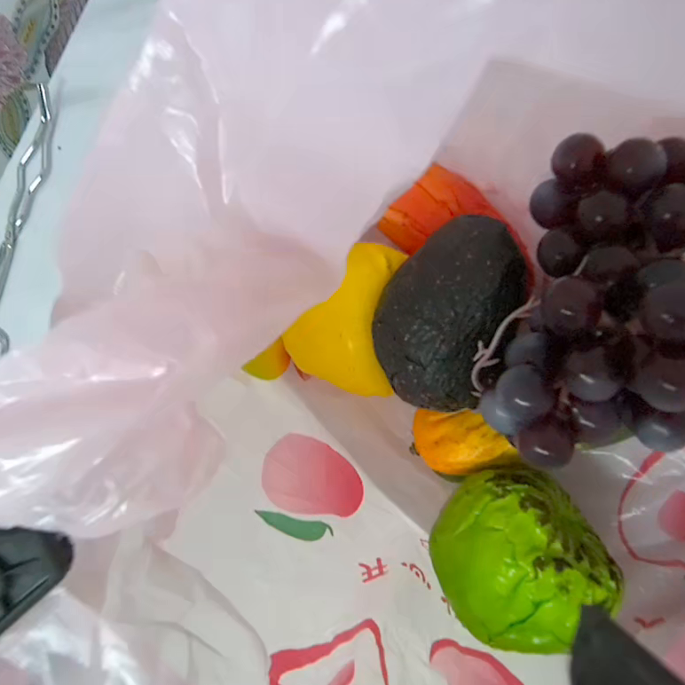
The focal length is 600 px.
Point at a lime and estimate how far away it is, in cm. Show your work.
Location: (520, 560)
Opposite edges: (452, 610), (583, 516)
Span in the image = √((583 − 452)² + (610 − 516)²) = 161 px
True span ≈ 6.5 cm
Depth = focal length × true span / span in the image = 600 × 6.5 / 161 = 24.2 cm
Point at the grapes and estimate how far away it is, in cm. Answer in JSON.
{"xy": [635, 294], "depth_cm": 19.1}
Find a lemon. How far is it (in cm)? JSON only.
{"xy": [340, 335], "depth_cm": 27.6}
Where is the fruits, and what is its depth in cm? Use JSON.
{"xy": [597, 358], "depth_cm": 18.7}
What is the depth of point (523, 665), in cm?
25.7
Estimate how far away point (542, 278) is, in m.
0.249
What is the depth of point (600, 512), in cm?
27.5
